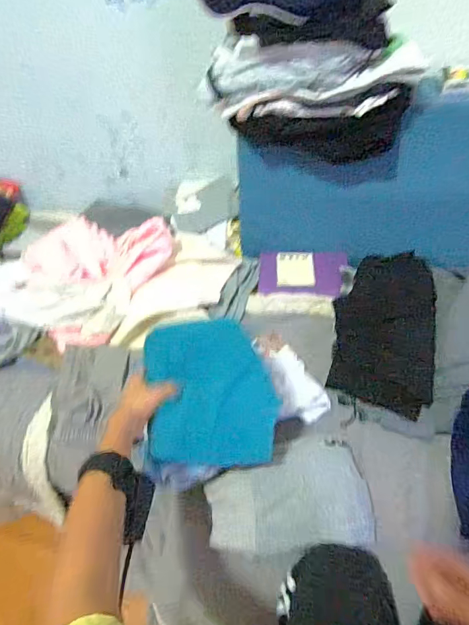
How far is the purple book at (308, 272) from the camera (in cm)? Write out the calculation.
Edge pixels: (259, 261), (347, 266)
Actual size ≈ 18.5 cm
Size in the image = sqrt((347 - 259)^2 + (266 - 261)^2) = 88 px
Focal length ≈ 400 px
Depth = focal length * actual size / size in the image = 400 * 18.5 / 88 = 84.1 cm
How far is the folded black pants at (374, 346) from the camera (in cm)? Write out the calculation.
Edge pixels: (413, 252), (398, 415)
Actual size ≈ 28.5 cm
Size in the image = sqrt((413 - 398)^2 + (415 - 252)^2) = 164 px
Depth = focal length * actual size / size in the image = 400 * 28.5 / 164 = 69.5 cm
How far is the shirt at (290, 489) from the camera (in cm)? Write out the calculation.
Edge pixels: (205, 495), (370, 495)
Actual size ≈ 22.5 cm
Size in the image = 370 - 205 = 165 px
Depth = focal length * actual size / size in the image = 400 * 22.5 / 165 = 54.5 cm
